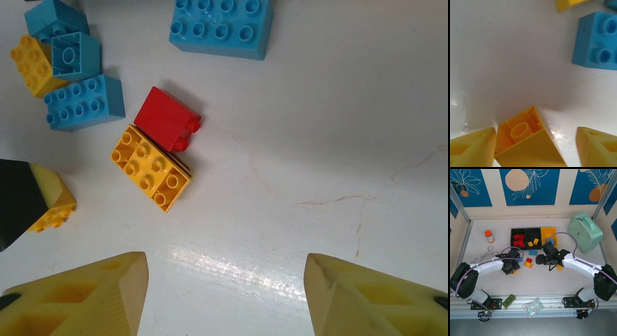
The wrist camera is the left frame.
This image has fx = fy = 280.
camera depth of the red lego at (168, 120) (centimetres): 19.2
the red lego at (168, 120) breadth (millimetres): 41
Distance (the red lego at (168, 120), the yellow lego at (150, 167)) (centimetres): 3.5
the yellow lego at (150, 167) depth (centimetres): 19.0
